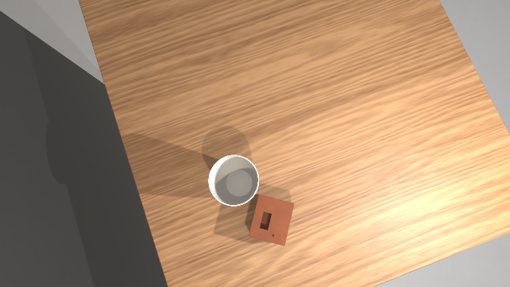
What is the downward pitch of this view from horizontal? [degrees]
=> ~81°
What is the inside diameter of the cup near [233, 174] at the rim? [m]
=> ~0.091 metres
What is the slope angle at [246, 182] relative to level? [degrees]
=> ~0°
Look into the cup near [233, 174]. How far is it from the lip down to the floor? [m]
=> ~0.140 metres
